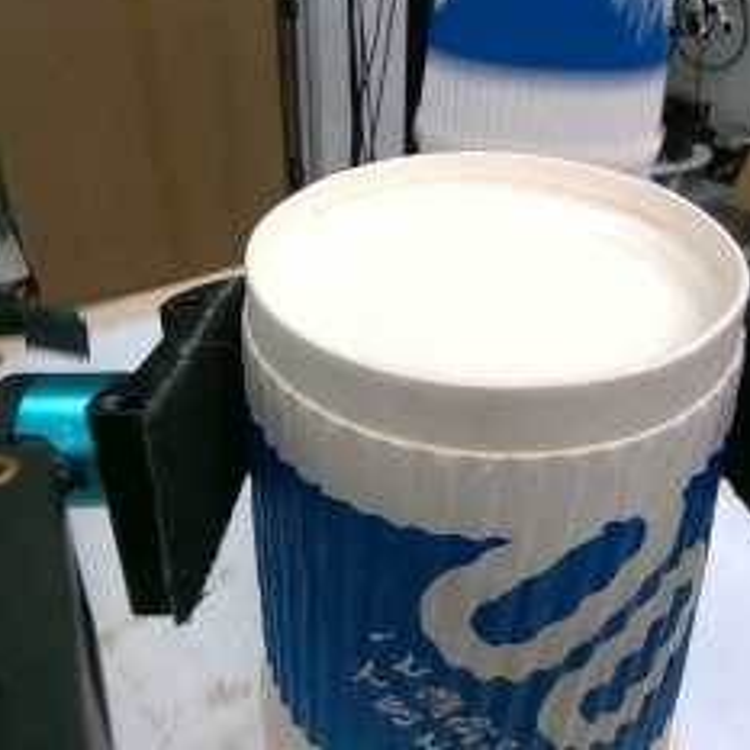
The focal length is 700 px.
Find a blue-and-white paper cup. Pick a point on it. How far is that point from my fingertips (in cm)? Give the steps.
Where the fingertips would meet: pixel (476, 416), depth ≈ 11.2 cm
Blue-and-white paper cup: pixel (494, 339), depth ≈ 7.5 cm
Ahead = object depth - fingertip depth = 7.5 - 11.2 = -3.7 cm
Right of the fingertips ≈ -0.1 cm
Down from the fingertips ≈ -1.1 cm
Total distance = sqrt(ahead^2 + right^2 + down^2) = sqrt((-3.7)^2 + (-0.1)^2 + (-1.1)^2) = 3.9 cm
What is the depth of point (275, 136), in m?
2.039
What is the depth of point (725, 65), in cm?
310.1
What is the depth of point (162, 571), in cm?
7.8
